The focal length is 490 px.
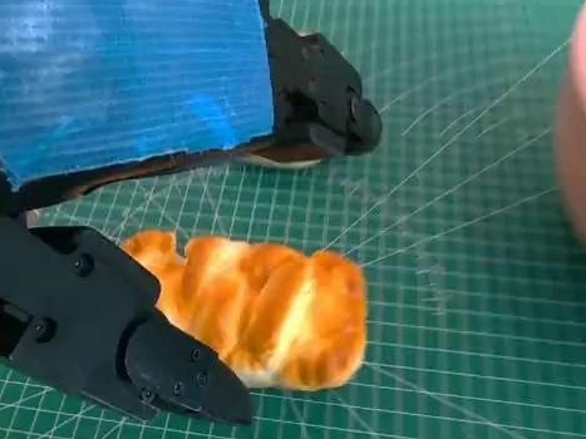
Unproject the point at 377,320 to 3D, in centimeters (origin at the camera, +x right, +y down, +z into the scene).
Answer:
(3.9, 4.7, 22.7)

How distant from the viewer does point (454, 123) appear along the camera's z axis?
0.290 metres

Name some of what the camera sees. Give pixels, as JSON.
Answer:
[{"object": "bread", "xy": [256, 307]}]

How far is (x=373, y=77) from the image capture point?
1.022ft

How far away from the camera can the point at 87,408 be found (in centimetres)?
20.6

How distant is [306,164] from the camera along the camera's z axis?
0.899ft

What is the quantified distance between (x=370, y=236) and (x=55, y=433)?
0.169m

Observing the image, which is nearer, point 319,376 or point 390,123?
point 319,376

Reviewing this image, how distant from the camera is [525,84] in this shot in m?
0.305

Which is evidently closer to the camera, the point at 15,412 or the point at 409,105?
the point at 15,412

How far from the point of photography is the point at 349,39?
0.331 meters

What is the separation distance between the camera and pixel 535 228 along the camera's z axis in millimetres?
251

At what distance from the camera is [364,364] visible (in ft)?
0.709

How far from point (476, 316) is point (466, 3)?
0.234 metres

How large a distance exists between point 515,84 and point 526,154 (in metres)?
0.056

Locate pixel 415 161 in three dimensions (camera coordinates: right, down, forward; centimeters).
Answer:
(6.8, -3.2, 27.6)

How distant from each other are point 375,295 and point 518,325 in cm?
6.5
